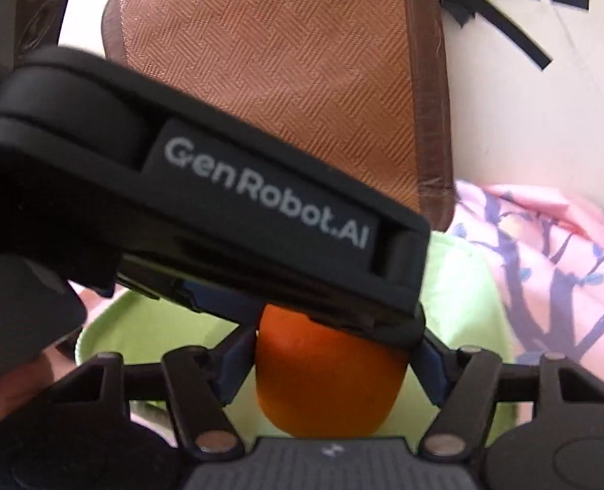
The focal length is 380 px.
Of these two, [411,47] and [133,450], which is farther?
[411,47]

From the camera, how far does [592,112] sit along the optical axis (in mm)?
353

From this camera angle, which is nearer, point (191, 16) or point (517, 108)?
point (517, 108)

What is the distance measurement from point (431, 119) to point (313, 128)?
0.134 m

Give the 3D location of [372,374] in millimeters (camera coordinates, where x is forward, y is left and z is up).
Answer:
(114, -21, -40)

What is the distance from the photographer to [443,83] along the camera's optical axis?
37.3 cm

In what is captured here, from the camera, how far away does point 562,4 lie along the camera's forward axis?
0.310 m

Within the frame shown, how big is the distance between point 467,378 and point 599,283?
24.9cm

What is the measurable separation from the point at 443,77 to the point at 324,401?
37.4 centimetres

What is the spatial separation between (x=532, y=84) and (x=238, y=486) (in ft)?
1.561

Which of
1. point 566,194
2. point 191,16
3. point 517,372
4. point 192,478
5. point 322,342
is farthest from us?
point 191,16

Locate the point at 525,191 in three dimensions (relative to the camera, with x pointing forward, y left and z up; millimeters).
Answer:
(376, -247, 60)

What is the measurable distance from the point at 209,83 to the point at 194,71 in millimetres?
28

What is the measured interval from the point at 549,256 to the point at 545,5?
0.993ft

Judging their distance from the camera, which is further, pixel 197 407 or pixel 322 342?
pixel 322 342

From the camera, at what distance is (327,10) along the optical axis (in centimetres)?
37.2

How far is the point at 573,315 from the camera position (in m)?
0.207

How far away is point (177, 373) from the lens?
0.268ft

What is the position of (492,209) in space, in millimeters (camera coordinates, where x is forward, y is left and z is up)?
(358, -193, 37)

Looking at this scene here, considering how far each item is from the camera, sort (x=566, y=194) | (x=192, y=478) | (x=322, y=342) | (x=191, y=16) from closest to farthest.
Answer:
(x=192, y=478)
(x=322, y=342)
(x=566, y=194)
(x=191, y=16)

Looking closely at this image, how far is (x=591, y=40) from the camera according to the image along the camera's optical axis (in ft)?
1.038

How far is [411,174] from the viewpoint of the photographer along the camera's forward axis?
421 millimetres

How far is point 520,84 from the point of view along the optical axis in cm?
36.9
